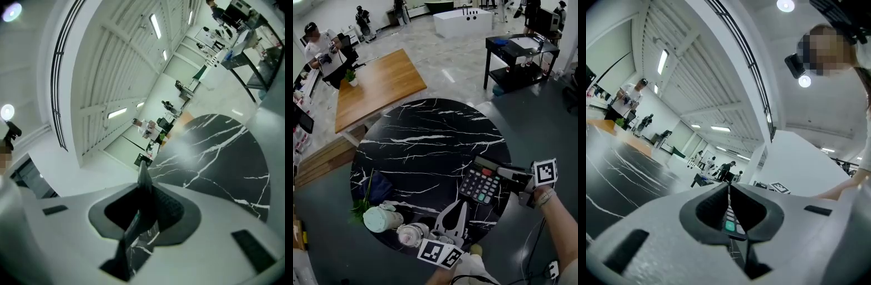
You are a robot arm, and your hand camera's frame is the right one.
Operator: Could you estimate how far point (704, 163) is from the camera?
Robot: Approx. 206.7 in
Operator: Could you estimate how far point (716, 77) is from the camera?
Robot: Approx. 69.5 in
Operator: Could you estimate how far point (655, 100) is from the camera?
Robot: Approx. 155.1 in
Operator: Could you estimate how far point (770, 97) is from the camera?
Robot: Approx. 138.4 in
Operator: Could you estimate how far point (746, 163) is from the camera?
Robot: Approx. 226.9 in
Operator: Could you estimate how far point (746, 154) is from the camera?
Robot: Approx. 219.7 in
